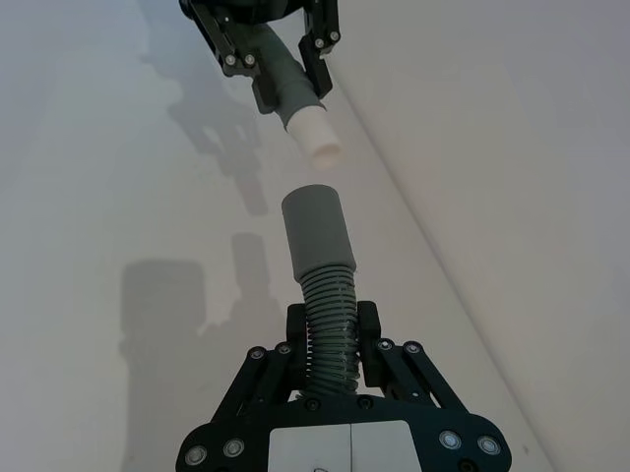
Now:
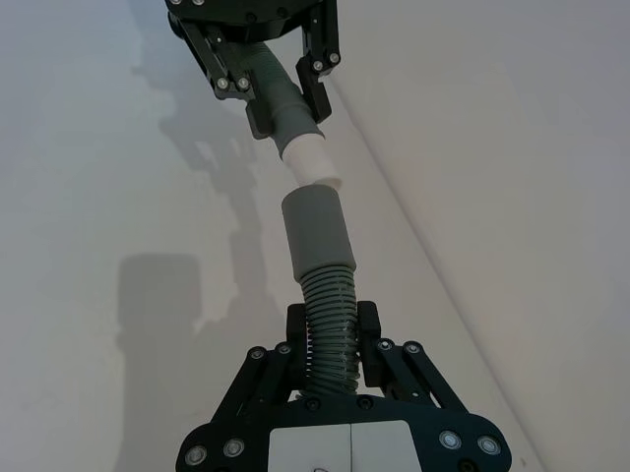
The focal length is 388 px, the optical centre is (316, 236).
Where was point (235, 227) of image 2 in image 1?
[241, 213]
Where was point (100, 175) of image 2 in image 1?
[107, 158]
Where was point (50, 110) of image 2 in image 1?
[59, 93]
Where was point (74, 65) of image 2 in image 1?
[83, 51]
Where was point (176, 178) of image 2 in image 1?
[183, 163]
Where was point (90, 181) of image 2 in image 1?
[97, 163]
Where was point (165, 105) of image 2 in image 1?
[173, 92]
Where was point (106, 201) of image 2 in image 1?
[113, 183]
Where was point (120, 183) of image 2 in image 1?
[127, 166]
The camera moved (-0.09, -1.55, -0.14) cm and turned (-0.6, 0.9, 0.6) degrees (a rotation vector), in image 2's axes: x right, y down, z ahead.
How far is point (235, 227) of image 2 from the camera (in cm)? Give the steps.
Match in image 1: (241, 213)
Lens distortion: small
Without the rotation = (241, 213) rotated by (0.6, -0.9, -0.6) degrees = (234, 210)
Disparity in y = 210 - 227 = -17 px
Pixels from centre = 210 - 236 = -26 px
Depth = (focal length * move down - pixels from centre * move ahead) / disparity = (388 * (-1.55) - (-26) * (-0.14)) / (-17) = (-601.4 - 3.64) / (-17) = -605.04 / (-17) = 35.6 cm
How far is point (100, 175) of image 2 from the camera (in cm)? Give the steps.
Match in image 1: (107, 158)
Lens distortion: small
Without the rotation = (107, 158) rotated by (0.6, -0.9, -0.6) degrees = (98, 155)
Disparity in y = 155 - 175 = -20 px
Pixels from centre = 155 - 236 = -81 px
Depth = (focal length * move down - pixels from centre * move ahead) / disparity = (388 * (-1.55) - (-81) * (-0.14)) / (-20) = (-601.4 - 11.34) / (-20) = -612.74 / (-20) = 30.6 cm
